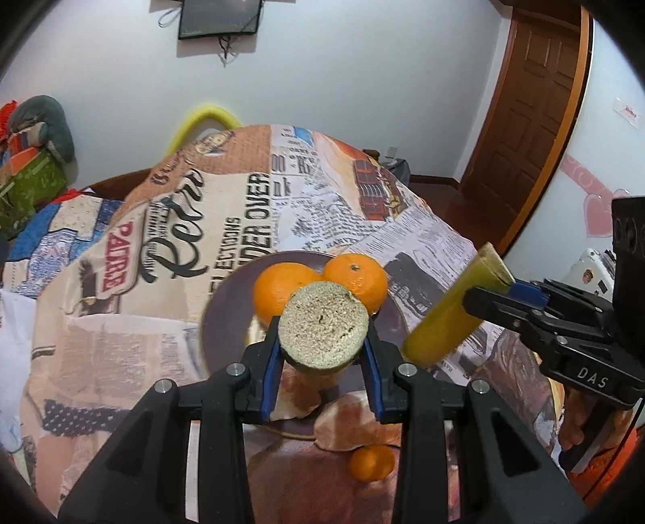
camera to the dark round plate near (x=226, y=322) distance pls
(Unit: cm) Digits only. 20.5
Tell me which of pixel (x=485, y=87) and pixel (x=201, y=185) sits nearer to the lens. pixel (x=201, y=185)
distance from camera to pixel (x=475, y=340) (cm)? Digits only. 24.3
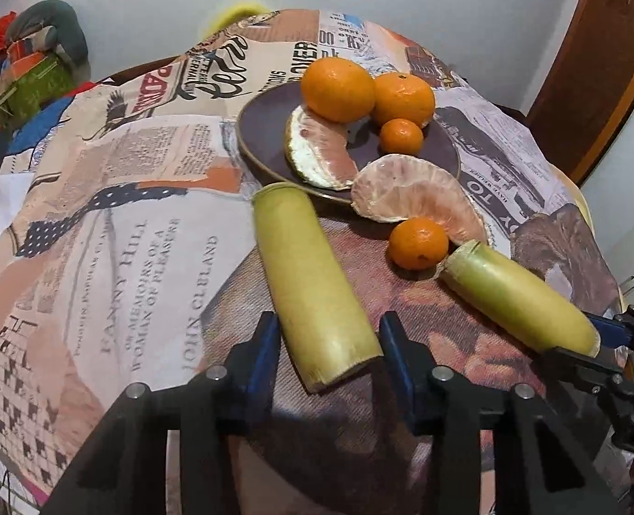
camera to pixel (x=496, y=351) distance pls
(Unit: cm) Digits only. 13.1
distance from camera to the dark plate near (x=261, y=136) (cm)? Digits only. 20.0
